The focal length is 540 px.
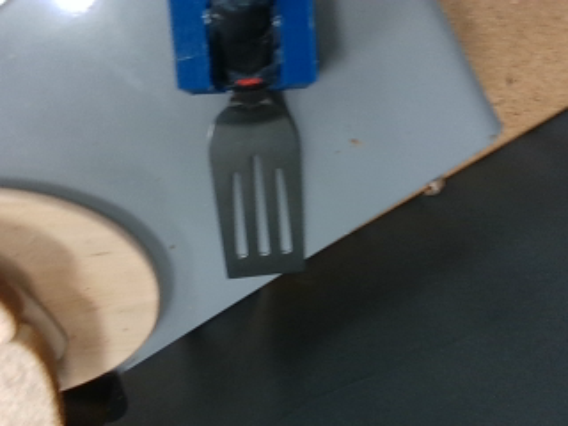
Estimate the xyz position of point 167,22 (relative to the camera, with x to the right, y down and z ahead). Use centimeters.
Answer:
(-5.2, -7.8, 22.7)

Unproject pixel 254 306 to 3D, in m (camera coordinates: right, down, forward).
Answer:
(-0.037, 0.093, 0.527)

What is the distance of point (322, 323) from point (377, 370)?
0.073m

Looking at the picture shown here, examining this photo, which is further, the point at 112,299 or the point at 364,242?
the point at 364,242

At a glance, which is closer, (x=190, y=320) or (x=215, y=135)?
(x=215, y=135)

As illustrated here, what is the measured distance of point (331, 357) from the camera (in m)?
0.438

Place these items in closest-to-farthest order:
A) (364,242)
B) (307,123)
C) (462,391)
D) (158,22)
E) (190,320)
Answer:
(158,22) → (307,123) → (190,320) → (462,391) → (364,242)

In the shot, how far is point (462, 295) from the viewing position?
422 millimetres

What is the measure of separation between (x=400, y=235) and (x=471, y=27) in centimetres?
19.3

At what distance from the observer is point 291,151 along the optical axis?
0.836ft

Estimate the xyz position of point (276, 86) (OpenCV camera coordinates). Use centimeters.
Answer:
(-0.6, -4.9, 21.2)

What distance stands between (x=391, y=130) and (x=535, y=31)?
304 mm

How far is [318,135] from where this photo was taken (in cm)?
25.7

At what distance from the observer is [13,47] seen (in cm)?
22.6

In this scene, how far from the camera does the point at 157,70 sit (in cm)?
23.5

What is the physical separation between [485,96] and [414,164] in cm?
4.6

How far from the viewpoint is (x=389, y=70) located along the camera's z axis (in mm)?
247

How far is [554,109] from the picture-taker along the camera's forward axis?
0.519 m

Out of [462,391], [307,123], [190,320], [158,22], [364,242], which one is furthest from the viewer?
[364,242]

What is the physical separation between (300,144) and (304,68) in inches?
2.72

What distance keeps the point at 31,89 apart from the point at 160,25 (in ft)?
0.205

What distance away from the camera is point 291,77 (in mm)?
193

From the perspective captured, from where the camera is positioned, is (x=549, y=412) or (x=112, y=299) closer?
(x=112, y=299)
